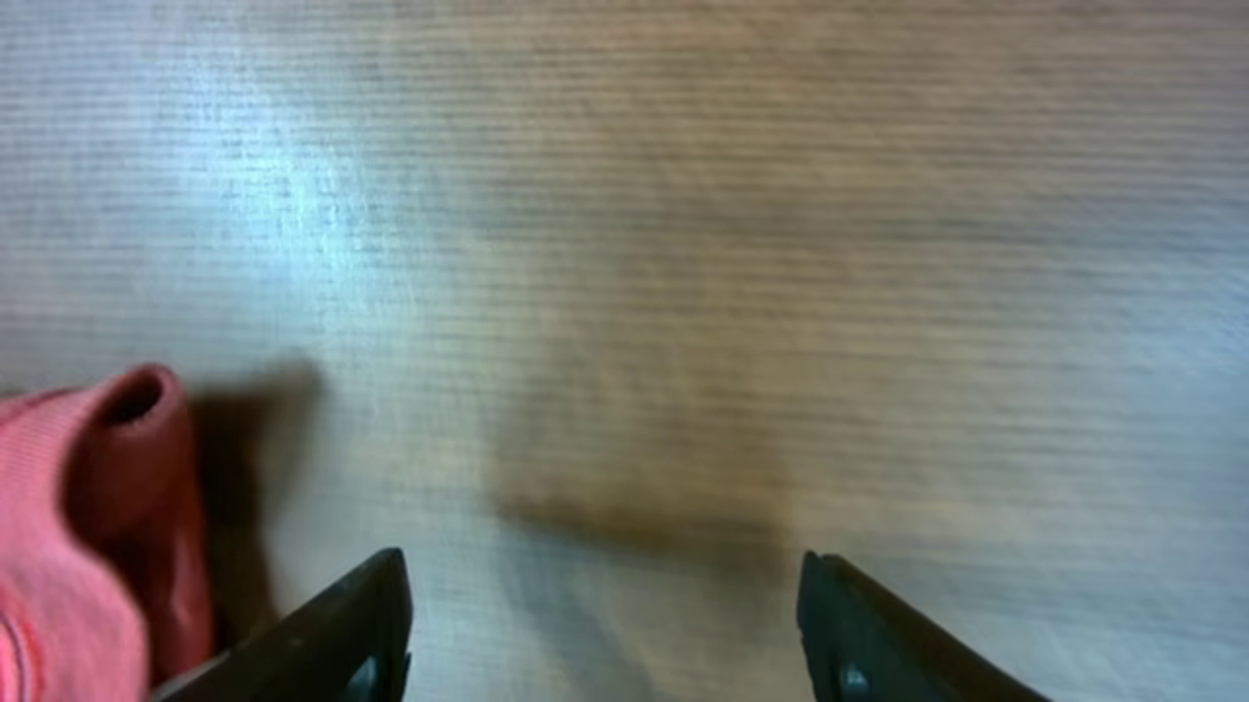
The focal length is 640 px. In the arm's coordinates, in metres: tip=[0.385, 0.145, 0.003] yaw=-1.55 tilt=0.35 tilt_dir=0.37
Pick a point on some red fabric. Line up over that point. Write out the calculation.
Red fabric: at (106, 611)
Where the gripper would land: (627, 546)
Offset right in the image ≈ -0.086 m
Offset up in the image ≈ -0.010 m
Image right, in the arm's axes = (cos(yaw), sin(yaw)) = (cos(-1.55), sin(-1.55)) = (0.021, -1.000)
Image up, in the arm's axes = (-sin(yaw), cos(yaw)) = (1.000, 0.021)
Move = offset right · image right + offset up · image up = -0.086 · (0.021, -1.000) + (-0.010) · (1.000, 0.021) = (-0.012, 0.086) m
New position = tip + move = (0.385, 0.145) + (-0.012, 0.086) = (0.373, 0.231) m
Length of the move = √((-0.012)² + 0.086²) = 0.087 m
Lined up before moving (within 0.02 m)? 0.087 ≥ 0.02, so no
